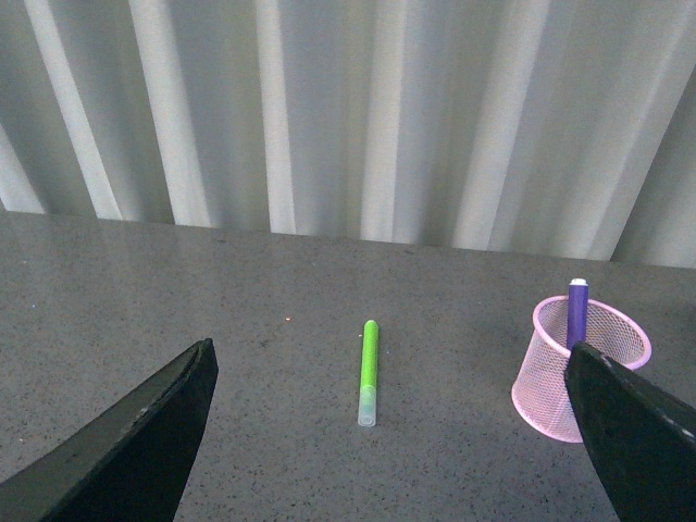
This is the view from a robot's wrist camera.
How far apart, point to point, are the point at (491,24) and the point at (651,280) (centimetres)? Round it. Roughly 42 centimetres
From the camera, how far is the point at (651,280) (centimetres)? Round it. Roughly 62 centimetres
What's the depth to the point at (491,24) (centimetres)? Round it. Roughly 52 centimetres
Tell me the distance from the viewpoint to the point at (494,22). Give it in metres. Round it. Roughly 0.52 metres
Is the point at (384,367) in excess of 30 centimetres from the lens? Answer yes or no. Yes
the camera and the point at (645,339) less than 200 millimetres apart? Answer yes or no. No
